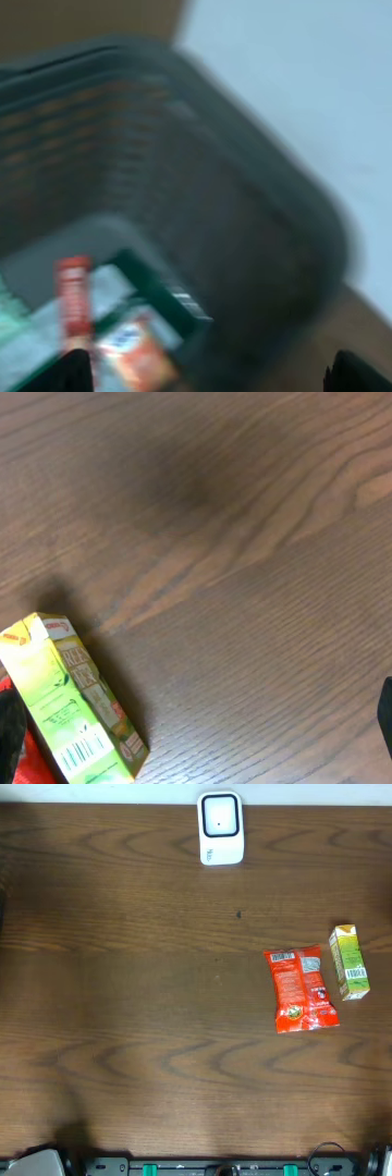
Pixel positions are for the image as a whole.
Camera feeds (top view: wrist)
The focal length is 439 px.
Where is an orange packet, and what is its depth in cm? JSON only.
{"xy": [136, 354], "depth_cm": 46.5}
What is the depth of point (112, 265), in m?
0.544
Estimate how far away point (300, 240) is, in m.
0.381
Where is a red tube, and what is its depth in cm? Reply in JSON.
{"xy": [72, 298], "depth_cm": 49.5}
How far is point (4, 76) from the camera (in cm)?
34.3
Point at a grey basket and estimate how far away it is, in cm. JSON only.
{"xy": [217, 180], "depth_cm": 43.4}
